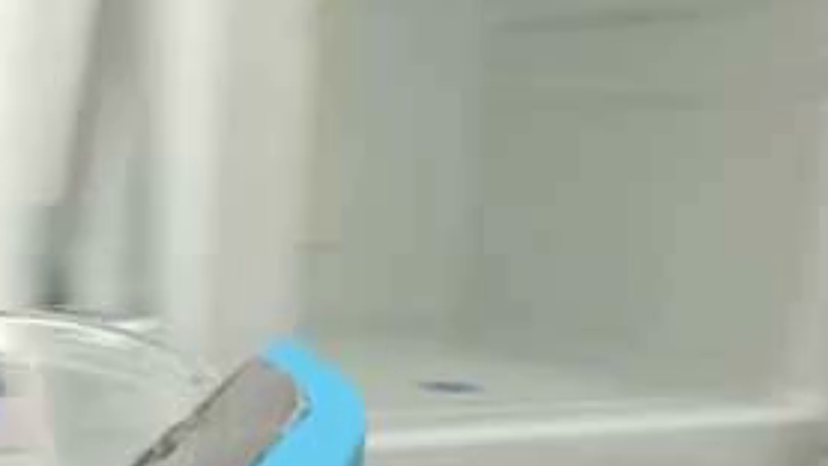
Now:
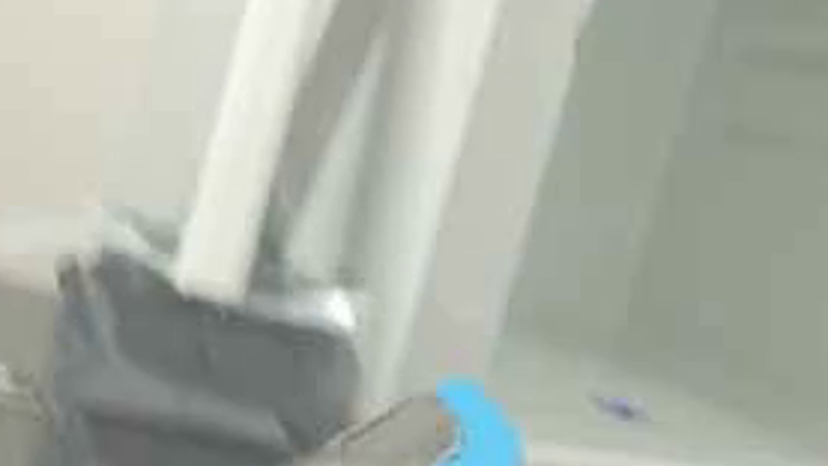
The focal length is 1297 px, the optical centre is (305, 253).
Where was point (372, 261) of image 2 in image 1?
[156, 284]
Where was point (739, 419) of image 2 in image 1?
[569, 369]
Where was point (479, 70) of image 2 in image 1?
[216, 74]
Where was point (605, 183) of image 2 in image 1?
[410, 169]
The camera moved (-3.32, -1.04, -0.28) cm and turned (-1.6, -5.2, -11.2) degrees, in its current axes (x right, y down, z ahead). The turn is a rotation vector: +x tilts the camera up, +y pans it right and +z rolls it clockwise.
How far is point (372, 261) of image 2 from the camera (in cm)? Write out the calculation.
In image 1: (156, 284)
Lens distortion: small
Corrected for the turn = (156, 284) rotated by (1.6, 5.2, 11.2) degrees = (274, 230)
Shift in x = 274 - 372 = -98 px
Pixels from centre = 274 - 305 = -31 px
Depth = (focal length · move right - pixels from centre · move ahead) / shift = (1297 · (-3.32) - (-31) · (-0.28)) / (-98) = (-4306.04 - 8.68) / (-98) = -4314.72 / (-98) = 44.0 cm
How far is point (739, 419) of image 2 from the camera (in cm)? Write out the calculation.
In image 1: (569, 369)
Lens distortion: small
Corrected for the turn = (569, 369) rotated by (1.6, 5.2, 11.2) degrees = (668, 397)
Shift in x = 668 - 739 = -71 px
Pixels from centre = 668 - 305 = 363 px
Depth = (focal length · move right - pixels from centre · move ahead) / shift = (1297 · (-3.32) - 363 · (-0.28)) / (-71) = (-4306.04 - (-101.64)) / (-71) = -4204.4 / (-71) = 59.2 cm
